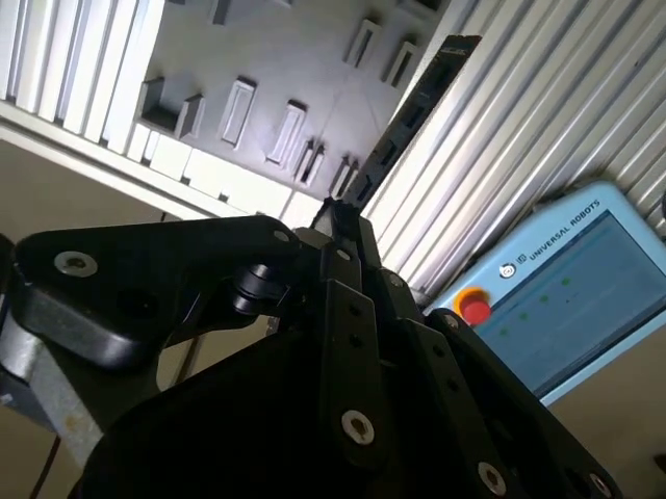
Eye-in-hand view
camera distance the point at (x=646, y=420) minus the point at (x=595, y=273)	1.303 metres
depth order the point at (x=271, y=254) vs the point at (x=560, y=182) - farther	the point at (x=560, y=182)
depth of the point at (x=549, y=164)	0.397 metres
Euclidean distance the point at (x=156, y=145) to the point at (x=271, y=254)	0.332 metres
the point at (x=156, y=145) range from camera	0.382 metres
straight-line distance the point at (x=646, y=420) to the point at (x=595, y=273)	1.820 metres
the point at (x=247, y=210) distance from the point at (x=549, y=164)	0.301 metres
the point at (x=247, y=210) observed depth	0.415 metres
